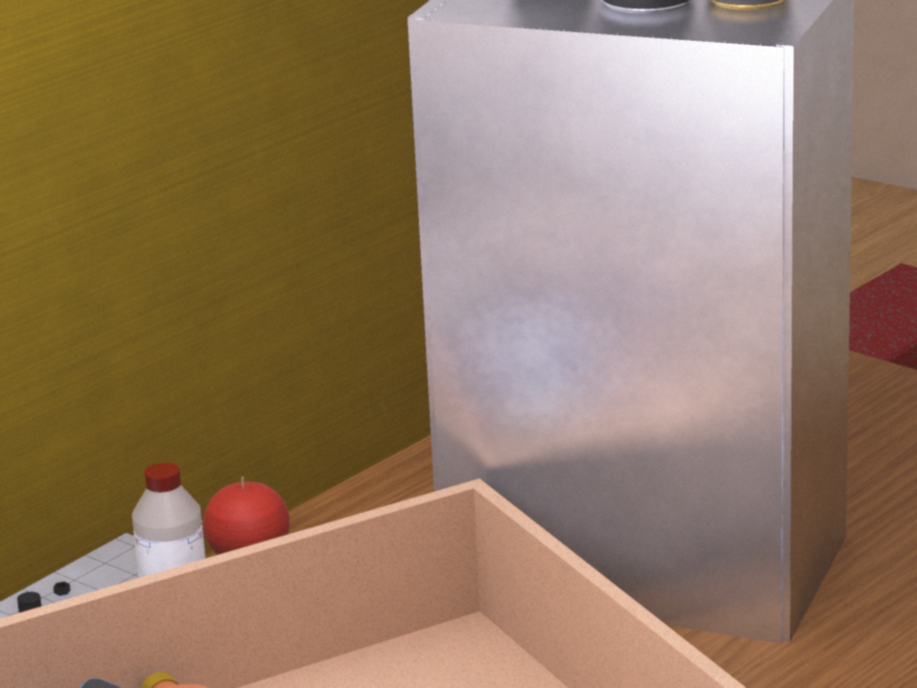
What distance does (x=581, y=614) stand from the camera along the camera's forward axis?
2.10 m

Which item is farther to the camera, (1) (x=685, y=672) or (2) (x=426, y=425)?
(2) (x=426, y=425)

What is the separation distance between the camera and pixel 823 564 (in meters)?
2.29

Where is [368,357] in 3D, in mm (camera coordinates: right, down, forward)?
(-102, 16, 3038)

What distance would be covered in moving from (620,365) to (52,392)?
75.1 cm

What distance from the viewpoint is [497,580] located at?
2226 mm

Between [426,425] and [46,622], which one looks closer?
[46,622]

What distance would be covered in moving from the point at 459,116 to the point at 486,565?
38.3 cm

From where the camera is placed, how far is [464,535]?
2237 mm

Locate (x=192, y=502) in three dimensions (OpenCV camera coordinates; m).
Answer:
(-0.224, 0.134, 2.270)

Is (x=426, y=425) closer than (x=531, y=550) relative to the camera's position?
No

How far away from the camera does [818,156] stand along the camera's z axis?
2.11 m

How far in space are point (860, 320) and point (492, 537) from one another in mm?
1113

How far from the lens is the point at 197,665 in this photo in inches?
84.70

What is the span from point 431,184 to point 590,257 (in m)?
0.14

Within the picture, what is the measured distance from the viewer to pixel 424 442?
8.452ft

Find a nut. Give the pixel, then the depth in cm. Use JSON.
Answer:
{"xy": [62, 589], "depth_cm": 233.2}

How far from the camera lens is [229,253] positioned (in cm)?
282.7
